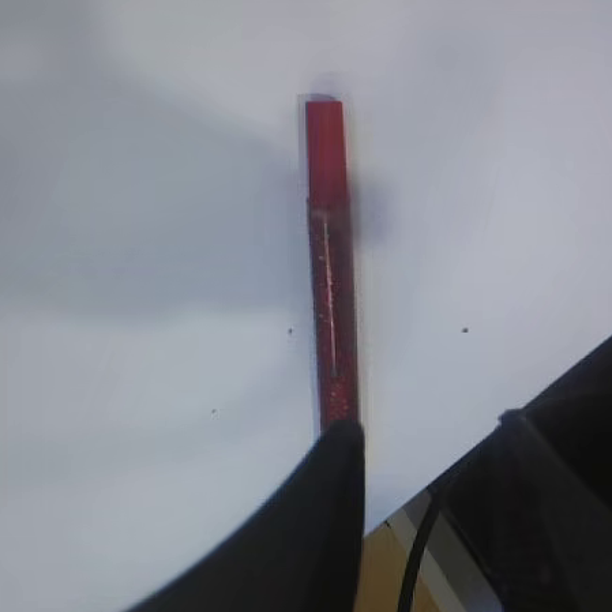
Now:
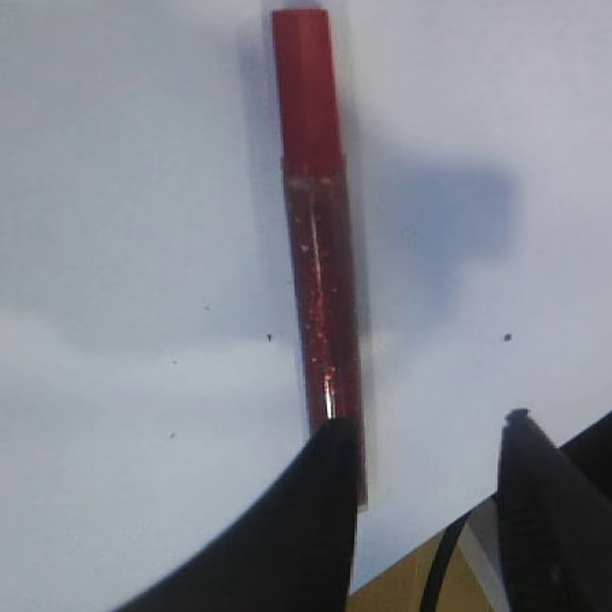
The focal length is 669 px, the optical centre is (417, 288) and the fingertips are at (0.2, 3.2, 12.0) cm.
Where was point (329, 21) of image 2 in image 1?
[342, 108]
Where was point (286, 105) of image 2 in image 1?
[313, 162]
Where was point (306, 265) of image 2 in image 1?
[321, 269]
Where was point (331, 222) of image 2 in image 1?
[340, 243]
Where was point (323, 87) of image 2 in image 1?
[337, 152]
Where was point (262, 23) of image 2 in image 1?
[297, 110]
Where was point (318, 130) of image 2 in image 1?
[333, 179]
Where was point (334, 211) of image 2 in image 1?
[342, 235]
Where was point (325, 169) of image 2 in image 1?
[337, 205]
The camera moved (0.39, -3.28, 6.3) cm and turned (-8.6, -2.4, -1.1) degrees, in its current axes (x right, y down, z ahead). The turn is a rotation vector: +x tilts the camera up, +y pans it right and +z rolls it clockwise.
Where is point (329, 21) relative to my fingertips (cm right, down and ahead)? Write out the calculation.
Match in image 1: (342, 108)
Lens distortion: small
Corrected for the turn = (342, 108) rotated by (8.6, 2.4, 1.1) degrees = (372, -5)
Shift in x = 372 − 329 = 43 px
Pixels from centre = 372 − 417 = -45 px
Depth = (focal length × move right − pixels from centre × move ahead) ÷ shift = (669 × 0.39 − (-45) × 6.3) ÷ 43 = (260.91 − (-283.5)) ÷ 43 = 544.41 ÷ 43 = 12.7 cm
Right of the camera = (x − centre x) × depth ÷ focal length = (329 − 417) × 12.7 ÷ 669 = -1.7 cm
Down from the camera = (y − centre y) × depth ÷ focal length = (21 − 288) × 12.7 ÷ 669 = -5.1 cm
From the fingertips = (right, down, depth) − fingertips = (-1.7, -5.1, 12.7) − (0.2, 3.2, 12.0) = (-1.9, -8.3, 0.7) cm
Between the fingers? no
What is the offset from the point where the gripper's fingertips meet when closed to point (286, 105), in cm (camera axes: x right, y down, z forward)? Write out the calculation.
Match in image 1: (313, 162)
Lens distortion: small
Corrected for the turn = (313, 162) rotated by (8.6, 2.4, 1.1) degrees = (341, 53)
Shift in x = 341 − 286 = 55 px
Pixels from centre = 341 − 417 = -76 px
Depth = (focal length × move right − pixels from centre × move ahead) ÷ shift = (669 × 0.39 − (-76) × 6.3) ÷ 55 = (260.91 − (-478.8)) ÷ 55 = 739.71 ÷ 55 = 13.4 cm
Right of the camera = (x − centre x) × depth ÷ focal length = (286 − 417) × 13.4 ÷ 669 = -2.6 cm
Down from the camera = (y − centre y) × depth ÷ focal length = (105 − 288) × 13.4 ÷ 669 = -3.7 cm
From the fingertips = (right, down, depth) − fingertips = (-2.6, -3.7, 13.4) − (0.2, 3.2, 12.0) = (-2.8, -6.9, 1.4) cm
Between the fingers? no
